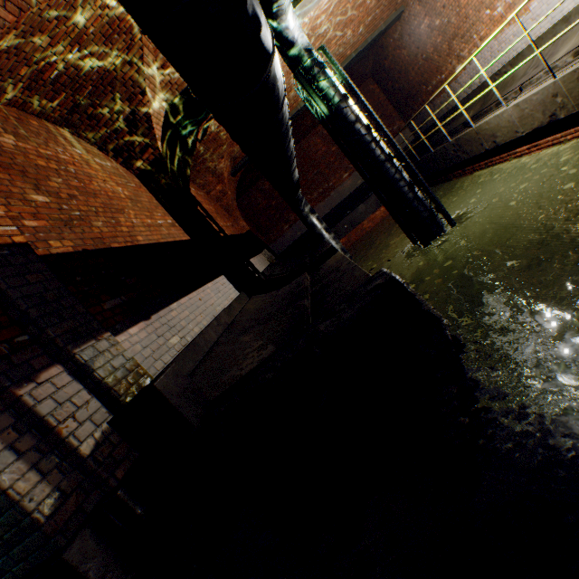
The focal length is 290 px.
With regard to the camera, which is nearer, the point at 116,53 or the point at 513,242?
the point at 116,53

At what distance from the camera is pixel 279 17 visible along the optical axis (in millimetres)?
5273

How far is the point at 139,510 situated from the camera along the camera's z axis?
71.0 inches

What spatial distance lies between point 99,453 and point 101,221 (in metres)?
3.18

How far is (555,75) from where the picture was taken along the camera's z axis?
528 cm

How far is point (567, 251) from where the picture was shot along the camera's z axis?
7742 millimetres

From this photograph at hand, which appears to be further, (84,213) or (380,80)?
(380,80)

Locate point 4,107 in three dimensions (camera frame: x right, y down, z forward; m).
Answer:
(-3.85, -2.46, 3.91)

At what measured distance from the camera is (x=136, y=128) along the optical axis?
5.56m

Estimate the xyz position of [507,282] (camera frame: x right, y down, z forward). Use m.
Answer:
(7.17, -0.22, 9.50)

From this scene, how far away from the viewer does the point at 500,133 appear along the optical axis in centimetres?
681

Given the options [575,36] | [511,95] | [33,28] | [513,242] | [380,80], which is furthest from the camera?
[380,80]

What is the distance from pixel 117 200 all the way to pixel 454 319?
10.6 metres

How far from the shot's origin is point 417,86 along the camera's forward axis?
12062 mm

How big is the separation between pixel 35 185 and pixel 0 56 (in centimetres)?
141

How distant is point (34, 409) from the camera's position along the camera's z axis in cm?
181

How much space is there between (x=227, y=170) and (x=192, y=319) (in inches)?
327

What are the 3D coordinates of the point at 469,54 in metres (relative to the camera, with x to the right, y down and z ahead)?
(5.57, -7.28, 8.98)

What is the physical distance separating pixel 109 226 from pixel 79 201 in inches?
18.0

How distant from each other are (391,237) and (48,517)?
14410 mm

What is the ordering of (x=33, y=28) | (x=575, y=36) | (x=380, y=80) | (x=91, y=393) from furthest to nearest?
(x=380, y=80), (x=575, y=36), (x=33, y=28), (x=91, y=393)

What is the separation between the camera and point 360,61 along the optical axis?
1258 cm
